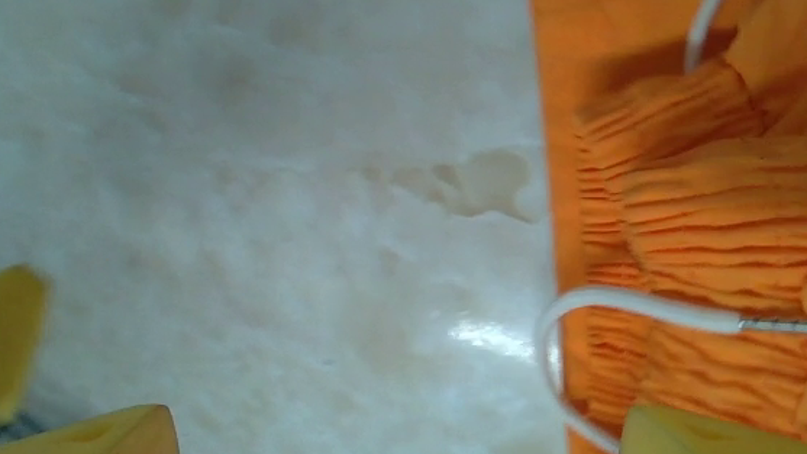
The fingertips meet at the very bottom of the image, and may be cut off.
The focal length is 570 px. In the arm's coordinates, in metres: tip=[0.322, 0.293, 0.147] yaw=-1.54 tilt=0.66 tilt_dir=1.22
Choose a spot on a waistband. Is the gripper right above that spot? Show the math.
Waistband: at (686, 227)
Spot straight below the gripper: (603, 264)
Gap right in the picture: about 0.028 m
Gap up in the picture: about 0.022 m
Picture right, in the arm's axes = (cos(yaw), sin(yaw)) = (cos(-1.54), sin(-1.54)) = (0.031, -1.000)
Picture up, in the arm's axes = (-sin(yaw), cos(yaw)) = (1.000, 0.031)
Move = gap right * picture right + gap up * picture up = 0.028 * (0.031, -1.000) + 0.022 * (1.000, 0.031) = (0.023, -0.027) m
New position = tip + move = (0.322, 0.293) + (0.023, -0.027) = (0.345, 0.266) m
Distance to move = sqrt(0.023^2 + (-0.027)^2) = 0.035 m
Lined up (within 0.02 m)? 0.035 >= 0.02, so no
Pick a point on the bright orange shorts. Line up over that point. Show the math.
Bright orange shorts: at (700, 199)
Spot straight below the gripper: (603, 264)
Gap right in the picture: about 0.031 m
Gap up in the picture: about 0.030 m
Picture right, in the arm's axes = (cos(yaw), sin(yaw)) = (cos(-1.54), sin(-1.54)) = (0.031, -1.000)
Picture up, in the arm's axes = (-sin(yaw), cos(yaw)) = (1.000, 0.031)
Move = gap right * picture right + gap up * picture up = 0.031 * (0.031, -1.000) + 0.030 * (1.000, 0.031) = (0.031, -0.030) m
New position = tip + move = (0.322, 0.293) + (0.031, -0.030) = (0.353, 0.263) m
Distance to move = sqrt(0.031^2 + (-0.030)^2) = 0.043 m
Lined up already (within 0.02 m)? 0.043 >= 0.02, so no
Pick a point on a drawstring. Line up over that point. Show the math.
Drawstring: at (629, 306)
Spot straight below the gripper: (603, 264)
Gap right in the picture: about 0.014 m
Gap up in the picture: about -0.004 m
Picture right, in the arm's axes = (cos(yaw), sin(yaw)) = (cos(-1.54), sin(-1.54)) = (0.031, -1.000)
Picture up, in the arm's axes = (-sin(yaw), cos(yaw)) = (1.000, 0.031)
Move = gap right * picture right + gap up * picture up = 0.014 * (0.031, -1.000) + (-0.004) * (1.000, 0.031) = (-0.004, -0.014) m
New position = tip + move = (0.322, 0.293) + (-0.004, -0.014) = (0.318, 0.279) m
Distance to move = sqrt((-0.004)^2 + (-0.014)^2) = 0.015 m
Lined up already (within 0.02 m)? 0.015 < 0.02, so yes
